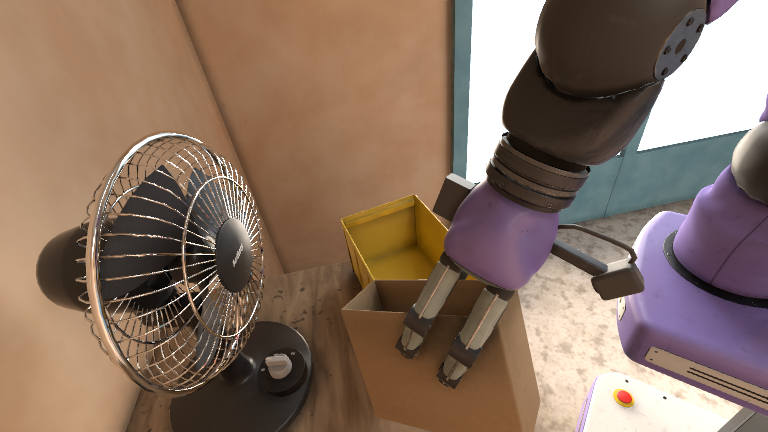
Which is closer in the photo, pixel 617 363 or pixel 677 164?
pixel 617 363

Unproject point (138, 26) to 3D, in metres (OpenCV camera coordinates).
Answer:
(-0.538, -0.415, 0.802)

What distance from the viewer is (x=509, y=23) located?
4.072 feet

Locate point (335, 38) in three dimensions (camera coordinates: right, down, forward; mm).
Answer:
(-157, -574, 1182)

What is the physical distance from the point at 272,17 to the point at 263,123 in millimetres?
345

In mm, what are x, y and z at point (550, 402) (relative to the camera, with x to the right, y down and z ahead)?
(545, 610, 1197)

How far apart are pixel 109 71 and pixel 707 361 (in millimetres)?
1013

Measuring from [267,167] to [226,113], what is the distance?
24.1 cm

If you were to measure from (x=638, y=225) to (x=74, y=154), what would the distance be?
6.958 feet

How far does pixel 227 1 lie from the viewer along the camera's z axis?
3.516 ft

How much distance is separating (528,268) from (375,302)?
0.635 feet

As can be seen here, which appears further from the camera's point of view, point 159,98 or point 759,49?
point 759,49

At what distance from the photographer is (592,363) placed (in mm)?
1284

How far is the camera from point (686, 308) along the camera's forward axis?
0.485 meters

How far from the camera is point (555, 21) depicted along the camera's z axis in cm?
18.6

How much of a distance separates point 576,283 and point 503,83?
2.919 feet

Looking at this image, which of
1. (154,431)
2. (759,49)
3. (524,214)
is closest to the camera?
(524,214)

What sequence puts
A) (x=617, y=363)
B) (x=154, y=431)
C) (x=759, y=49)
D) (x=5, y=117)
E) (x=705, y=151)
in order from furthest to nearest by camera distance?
(x=705, y=151) > (x=759, y=49) > (x=617, y=363) > (x=154, y=431) > (x=5, y=117)

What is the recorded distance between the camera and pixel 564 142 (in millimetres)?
199

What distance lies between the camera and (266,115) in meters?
1.288

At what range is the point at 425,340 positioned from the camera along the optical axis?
0.304 metres

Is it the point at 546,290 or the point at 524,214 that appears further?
the point at 546,290

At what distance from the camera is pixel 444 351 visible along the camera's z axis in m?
0.297
